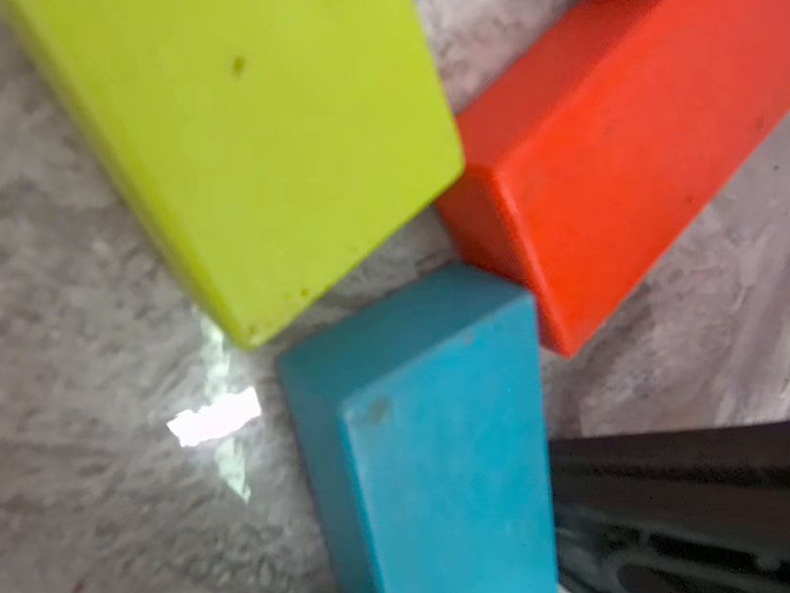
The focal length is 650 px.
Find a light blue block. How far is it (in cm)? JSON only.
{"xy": [417, 385], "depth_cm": 7.2}
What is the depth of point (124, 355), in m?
0.070
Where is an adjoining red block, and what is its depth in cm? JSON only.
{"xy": [623, 118], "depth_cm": 7.8}
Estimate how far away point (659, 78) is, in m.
0.079
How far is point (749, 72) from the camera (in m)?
0.088
